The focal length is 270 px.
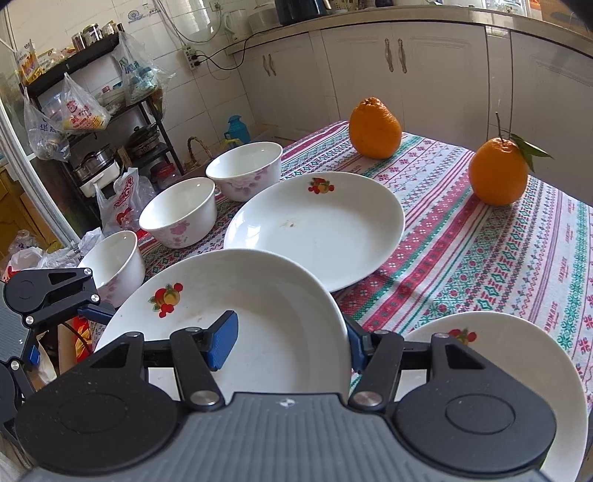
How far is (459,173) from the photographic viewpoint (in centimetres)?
32.3

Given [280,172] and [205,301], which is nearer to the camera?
[205,301]

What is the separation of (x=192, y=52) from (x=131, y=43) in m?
0.544

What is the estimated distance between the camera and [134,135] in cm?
132.2

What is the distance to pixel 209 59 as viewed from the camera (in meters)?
1.427

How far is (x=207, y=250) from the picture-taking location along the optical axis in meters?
0.335

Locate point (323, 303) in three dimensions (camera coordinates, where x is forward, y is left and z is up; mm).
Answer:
(137, -18, -24)

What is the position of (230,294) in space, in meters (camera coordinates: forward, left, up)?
(0.181, 0.038, -0.027)

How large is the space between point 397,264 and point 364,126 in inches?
8.66

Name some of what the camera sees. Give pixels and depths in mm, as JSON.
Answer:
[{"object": "lifted plate", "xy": [259, 296], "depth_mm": 171}]

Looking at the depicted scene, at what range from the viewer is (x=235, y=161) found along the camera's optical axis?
1.332ft

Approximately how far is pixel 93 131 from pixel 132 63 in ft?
1.219

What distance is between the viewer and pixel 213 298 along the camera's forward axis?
0.607ft

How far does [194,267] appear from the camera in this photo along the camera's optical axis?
187 mm

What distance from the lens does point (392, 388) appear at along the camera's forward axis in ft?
0.200

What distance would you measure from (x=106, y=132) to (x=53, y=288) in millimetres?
1653

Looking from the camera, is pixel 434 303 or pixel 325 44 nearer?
pixel 434 303

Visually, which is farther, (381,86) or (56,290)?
(381,86)
